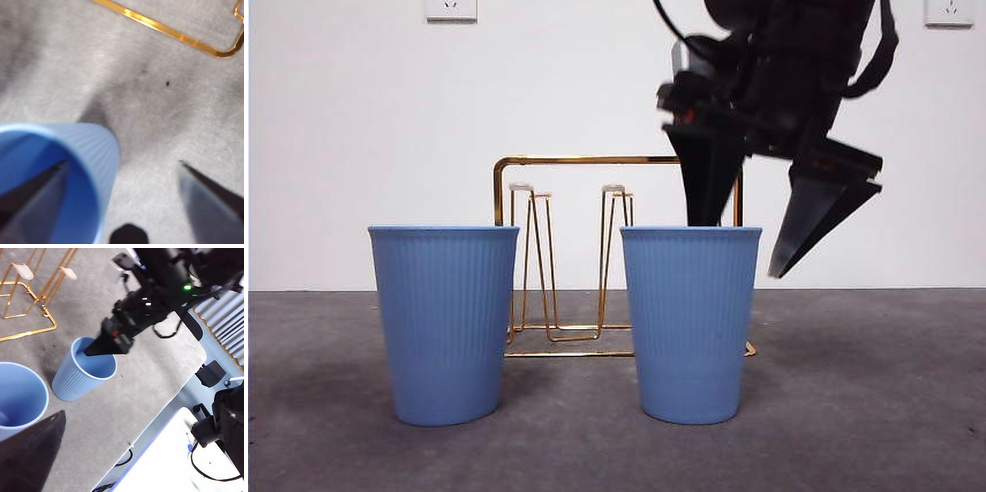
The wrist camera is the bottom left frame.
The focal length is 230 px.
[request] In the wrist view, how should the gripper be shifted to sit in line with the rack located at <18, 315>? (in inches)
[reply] left by 9.7, up by 0.5
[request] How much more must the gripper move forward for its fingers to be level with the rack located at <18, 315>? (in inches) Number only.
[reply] 13.8
